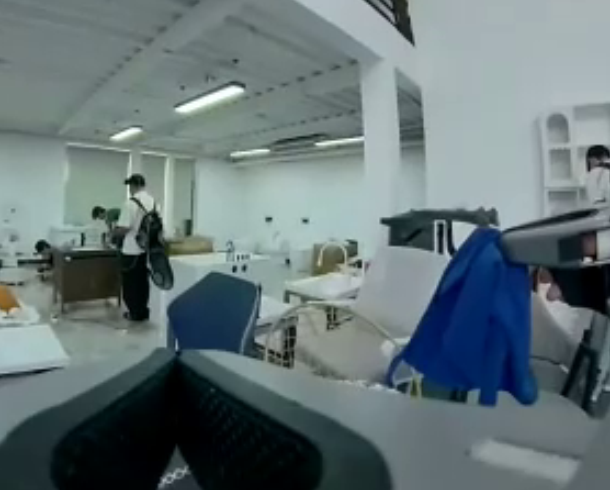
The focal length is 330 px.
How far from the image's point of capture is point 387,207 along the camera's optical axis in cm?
291.1

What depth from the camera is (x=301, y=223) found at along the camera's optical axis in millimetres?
6315

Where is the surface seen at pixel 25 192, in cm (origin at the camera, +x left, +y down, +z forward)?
(414.1, -70.0, 376.2)

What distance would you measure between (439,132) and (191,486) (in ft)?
12.78

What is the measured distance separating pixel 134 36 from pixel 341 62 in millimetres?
2135

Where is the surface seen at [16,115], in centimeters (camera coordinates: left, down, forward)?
(419.9, -191.1, 343.1)

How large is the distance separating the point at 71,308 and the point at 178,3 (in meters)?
3.52

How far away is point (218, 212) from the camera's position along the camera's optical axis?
19.391 feet

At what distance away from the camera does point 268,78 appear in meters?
3.63

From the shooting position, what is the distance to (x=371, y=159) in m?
2.95

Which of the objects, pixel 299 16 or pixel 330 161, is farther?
pixel 330 161

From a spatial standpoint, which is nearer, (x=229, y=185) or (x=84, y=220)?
(x=84, y=220)

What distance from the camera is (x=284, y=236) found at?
644.4 centimetres

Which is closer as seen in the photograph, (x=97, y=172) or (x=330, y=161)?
(x=97, y=172)

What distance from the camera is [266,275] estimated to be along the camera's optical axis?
17.102 ft

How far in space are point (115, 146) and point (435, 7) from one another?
4.98 metres

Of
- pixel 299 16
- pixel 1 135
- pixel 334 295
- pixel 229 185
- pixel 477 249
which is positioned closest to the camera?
pixel 477 249

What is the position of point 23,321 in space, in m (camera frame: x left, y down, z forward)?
(2.441, 0.825, 2.281)

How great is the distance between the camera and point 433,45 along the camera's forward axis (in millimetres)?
3462

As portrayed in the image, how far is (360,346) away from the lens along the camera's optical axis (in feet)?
5.50

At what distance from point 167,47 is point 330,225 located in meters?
4.32

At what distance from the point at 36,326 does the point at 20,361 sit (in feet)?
1.24

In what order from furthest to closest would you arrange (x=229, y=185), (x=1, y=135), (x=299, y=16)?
(x=229, y=185)
(x=1, y=135)
(x=299, y=16)
